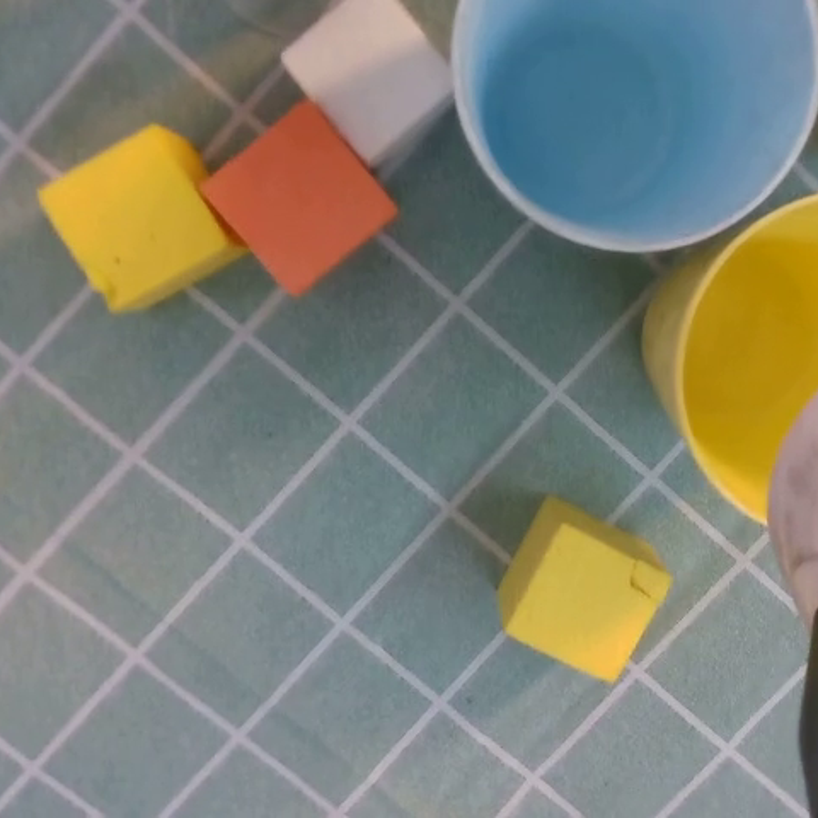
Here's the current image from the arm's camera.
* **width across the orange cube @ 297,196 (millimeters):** 36
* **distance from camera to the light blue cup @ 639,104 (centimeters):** 30
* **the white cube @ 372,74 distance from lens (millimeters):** 268
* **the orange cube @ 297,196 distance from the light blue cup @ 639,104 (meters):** 0.10
